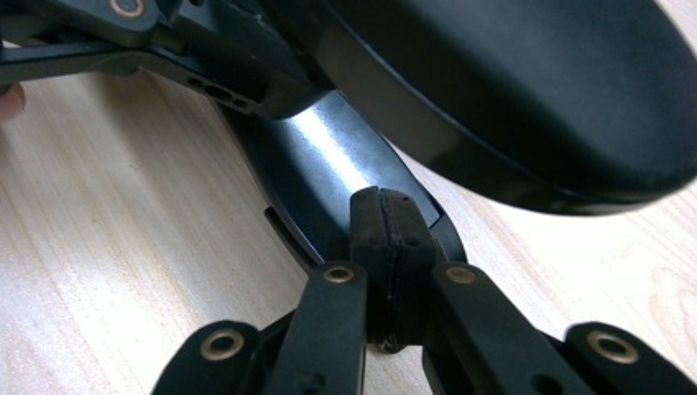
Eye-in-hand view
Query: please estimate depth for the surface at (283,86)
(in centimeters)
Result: approximately 9.5 cm
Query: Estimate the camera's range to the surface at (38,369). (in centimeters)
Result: approximately 9.9 cm
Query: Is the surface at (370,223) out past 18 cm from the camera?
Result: no
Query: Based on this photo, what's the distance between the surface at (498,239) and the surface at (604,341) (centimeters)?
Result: approximately 8.8 cm
